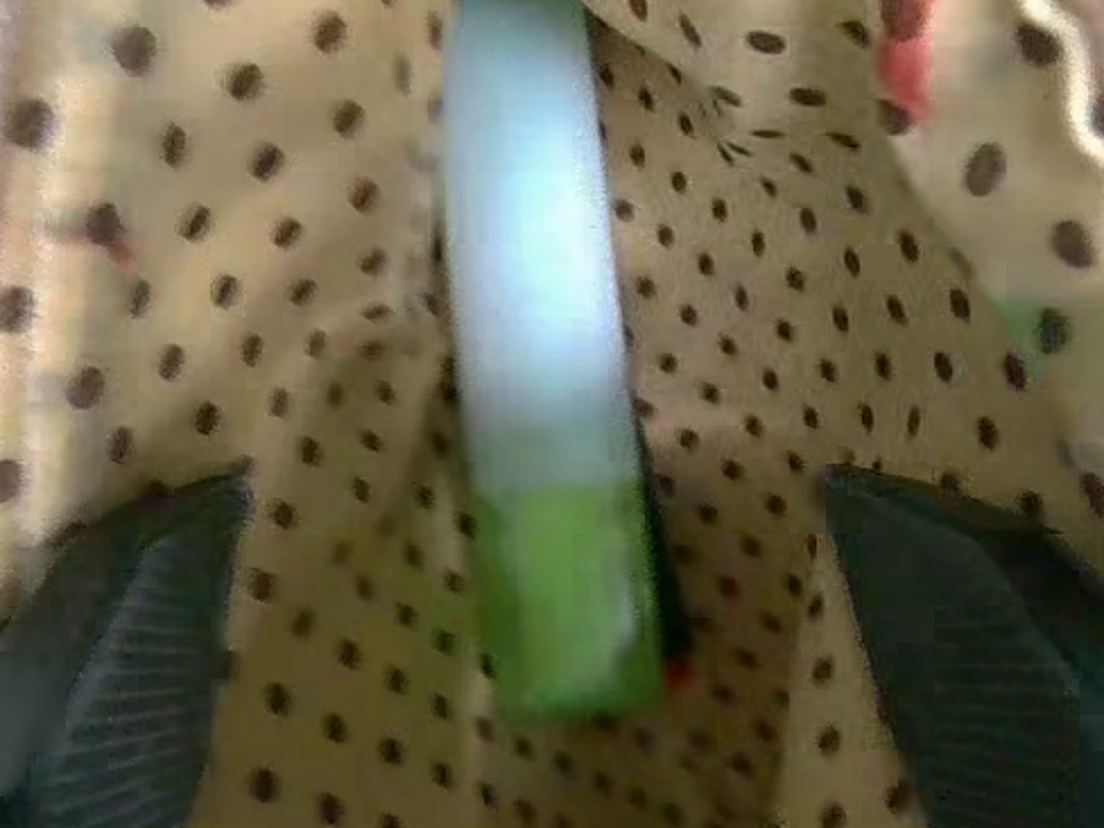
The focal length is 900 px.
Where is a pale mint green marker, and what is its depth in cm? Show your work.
Position in the image: (546, 469)
Opposite edges: (454, 348), (623, 330)
Size in pixels = sqrt((623 - 454)^2 + (348 - 330)^2) = 170 px
True size ≈ 2.6 cm
Distance = focal length * true size / size in pixels = 900 * 2.6 / 170 = 13.8 cm
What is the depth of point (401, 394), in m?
0.137
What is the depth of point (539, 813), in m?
0.136
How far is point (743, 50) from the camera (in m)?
0.098
